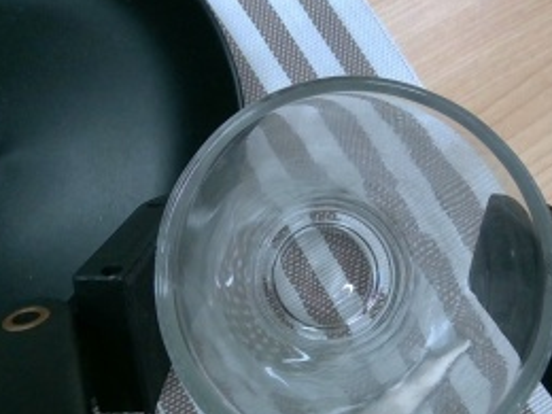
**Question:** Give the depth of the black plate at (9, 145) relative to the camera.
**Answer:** 19.8 cm

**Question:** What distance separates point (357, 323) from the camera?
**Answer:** 16.9 cm

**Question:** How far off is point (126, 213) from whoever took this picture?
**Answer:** 19.1 cm

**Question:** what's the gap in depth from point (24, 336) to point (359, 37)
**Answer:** 13.6 cm

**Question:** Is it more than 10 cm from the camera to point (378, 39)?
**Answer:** Yep

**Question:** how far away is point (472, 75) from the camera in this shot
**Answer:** 19.7 cm

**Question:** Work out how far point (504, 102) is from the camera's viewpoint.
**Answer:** 19.5 cm

